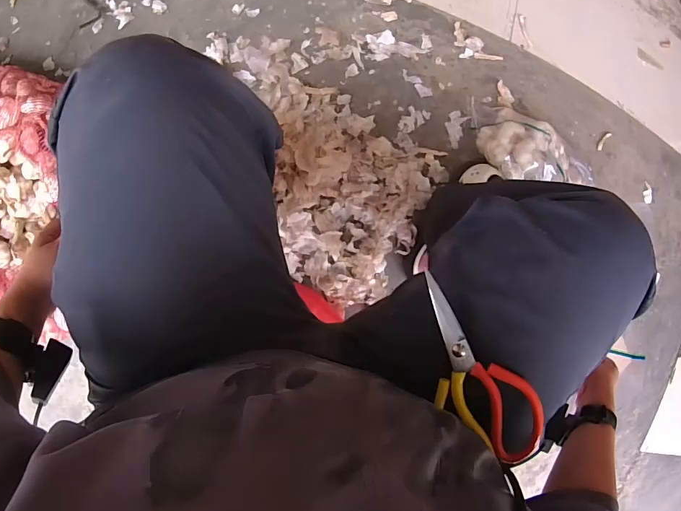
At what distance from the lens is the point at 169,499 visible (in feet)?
0.515

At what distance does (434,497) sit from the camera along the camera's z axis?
0.686ft

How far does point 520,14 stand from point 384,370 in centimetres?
84.2

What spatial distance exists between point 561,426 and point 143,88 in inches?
23.56

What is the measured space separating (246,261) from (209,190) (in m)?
0.075

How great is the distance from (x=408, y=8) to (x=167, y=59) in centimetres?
67.2

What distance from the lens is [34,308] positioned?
372 mm

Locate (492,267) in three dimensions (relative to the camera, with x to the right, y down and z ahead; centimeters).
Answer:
(13.9, 1.0, 39.0)

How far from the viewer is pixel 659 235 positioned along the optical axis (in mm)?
933

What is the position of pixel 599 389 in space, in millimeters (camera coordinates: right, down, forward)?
(381, 183, 542)

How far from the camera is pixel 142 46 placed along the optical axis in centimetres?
29.3

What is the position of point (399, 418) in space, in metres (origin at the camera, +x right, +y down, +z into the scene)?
(0.038, 0.099, 0.260)

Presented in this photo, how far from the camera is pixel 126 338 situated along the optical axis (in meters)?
0.323

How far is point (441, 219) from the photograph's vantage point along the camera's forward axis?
0.739m

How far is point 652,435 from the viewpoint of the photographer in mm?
1021

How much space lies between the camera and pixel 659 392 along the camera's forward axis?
3.276 ft

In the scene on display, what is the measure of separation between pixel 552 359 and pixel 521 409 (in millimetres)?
51
